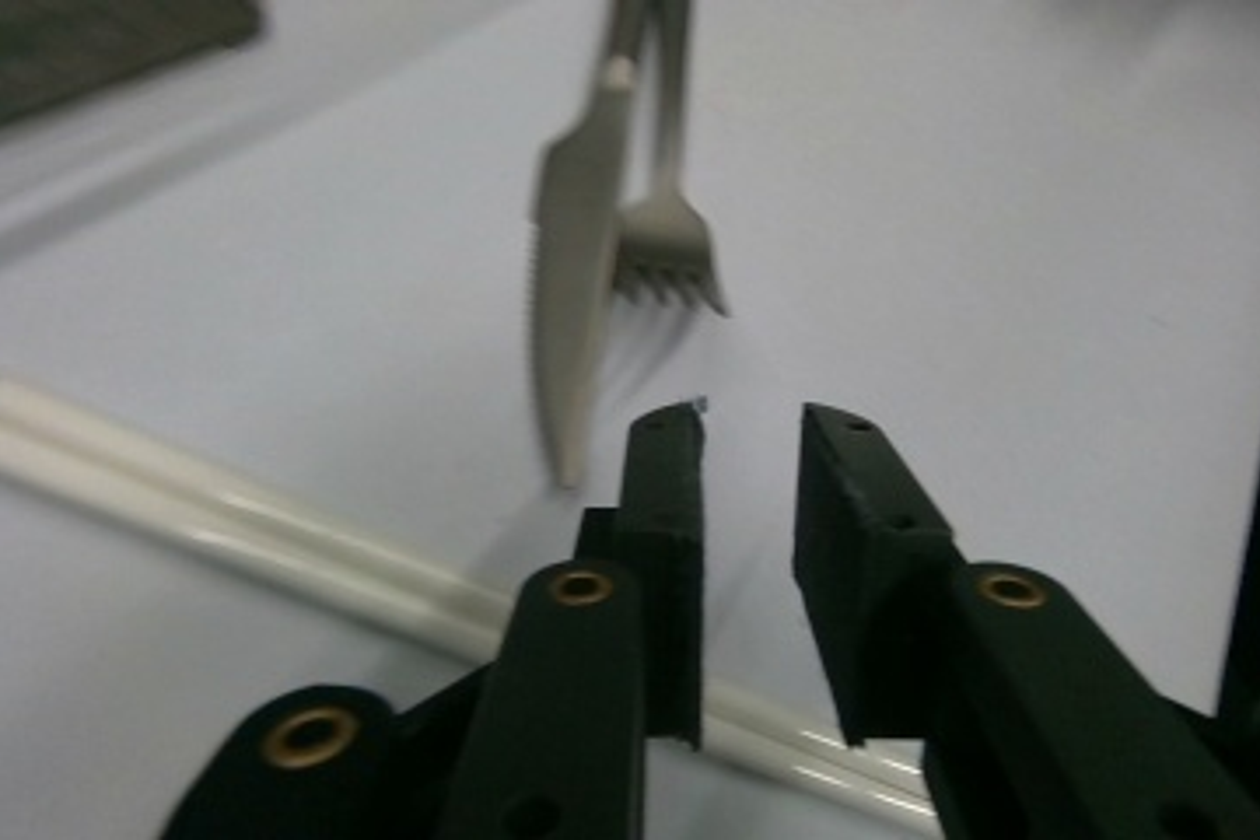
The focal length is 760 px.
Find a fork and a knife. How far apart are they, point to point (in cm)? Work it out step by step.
Fork: at (663, 246), depth ≈ 17.9 cm
Knife: at (586, 152), depth ≈ 19.1 cm
Difference in the image plane ≈ 3.3 cm
Depth difference = 19.1 − 17.9 = 1.2 cm
Straight-line distance = √(difference in the image plane² + depth difference²) = √(3.3² + 1.2²) = 3.5 cm
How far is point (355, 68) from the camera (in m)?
0.196
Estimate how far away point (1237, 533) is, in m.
0.169
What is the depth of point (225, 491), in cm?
13.0
